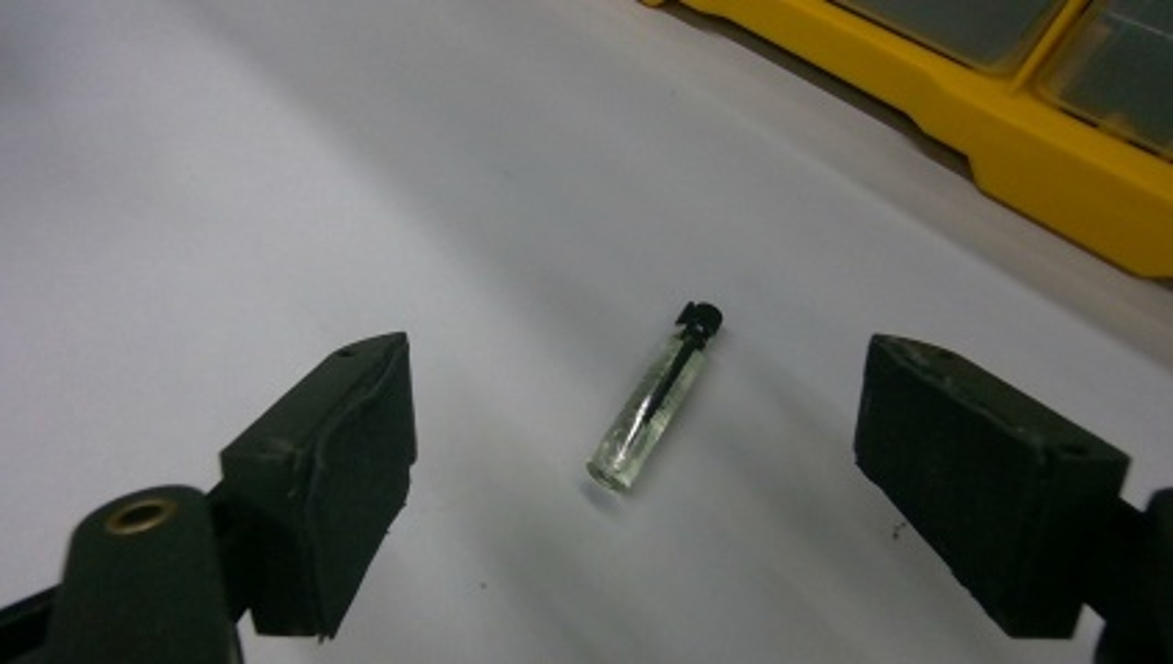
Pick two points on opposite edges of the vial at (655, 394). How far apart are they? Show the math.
Real span ≈ 1.0 cm
Endpoints: (640, 384), (677, 408)
Apparent span = √((677 - 640)² + (408 - 384)²) = 44 px
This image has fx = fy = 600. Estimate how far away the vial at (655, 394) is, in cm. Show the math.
Depth = focal length × real span / apparent span = 600 × 1.0 / 44 = 13.6 cm
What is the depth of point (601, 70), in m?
0.221
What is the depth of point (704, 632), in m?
0.117
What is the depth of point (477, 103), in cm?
20.7
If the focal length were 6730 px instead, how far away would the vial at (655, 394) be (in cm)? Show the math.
Depth = focal length × real span / apparent span = 6730 × 1.0 / 44 = 153.0 cm
